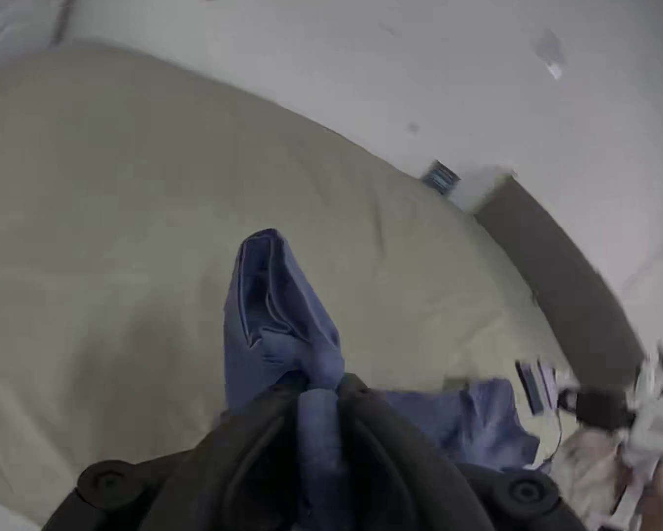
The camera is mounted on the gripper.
From the viewpoint of this photo, the spot at (477,386) is 375 mm away.
The estimated distance from the spot at (498,400) to the spot at (358,122) is 1059 mm.
The segment joining the spot at (318,122) and the spot at (122,377) has a length of 1078 mm.
Seen from the camera, the spot at (513,125) lies at a depth of 1079 mm.
The 3D distance between the spot at (513,125) and the spot at (477,386) comes to 1312 mm.
